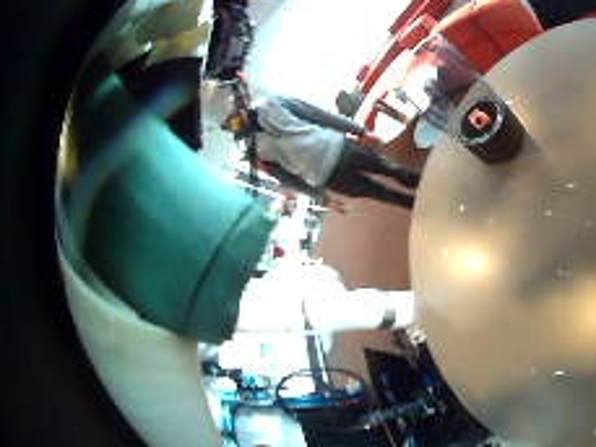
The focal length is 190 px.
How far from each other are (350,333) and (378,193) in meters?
1.766

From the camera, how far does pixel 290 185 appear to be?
1.377m

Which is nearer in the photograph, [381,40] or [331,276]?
[331,276]

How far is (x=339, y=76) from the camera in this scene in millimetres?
4102

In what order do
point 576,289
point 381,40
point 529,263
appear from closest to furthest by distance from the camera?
point 576,289 → point 529,263 → point 381,40

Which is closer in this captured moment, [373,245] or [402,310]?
[402,310]

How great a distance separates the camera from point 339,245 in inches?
126.81

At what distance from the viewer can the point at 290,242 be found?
17.593 feet

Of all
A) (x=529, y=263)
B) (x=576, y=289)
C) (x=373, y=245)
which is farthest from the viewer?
(x=373, y=245)

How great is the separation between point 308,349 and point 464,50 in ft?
13.559

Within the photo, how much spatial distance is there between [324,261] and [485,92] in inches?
151.07

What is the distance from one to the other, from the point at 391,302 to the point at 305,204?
15.504 feet

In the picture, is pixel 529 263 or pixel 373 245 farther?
pixel 373 245

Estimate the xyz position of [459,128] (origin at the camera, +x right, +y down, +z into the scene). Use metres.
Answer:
(0.233, -0.153, 0.207)

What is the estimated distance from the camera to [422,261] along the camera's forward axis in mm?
398

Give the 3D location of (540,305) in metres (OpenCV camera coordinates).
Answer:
(0.303, 0.139, 0.115)

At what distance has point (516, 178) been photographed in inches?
7.00

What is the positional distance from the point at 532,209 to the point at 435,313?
291 millimetres

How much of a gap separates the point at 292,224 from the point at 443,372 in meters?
5.259

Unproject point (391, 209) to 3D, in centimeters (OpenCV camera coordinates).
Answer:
(97.0, -14.5, 192.5)

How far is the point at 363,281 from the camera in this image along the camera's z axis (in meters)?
2.171

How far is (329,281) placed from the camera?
0.452 meters

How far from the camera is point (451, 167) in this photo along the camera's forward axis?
13.88 inches
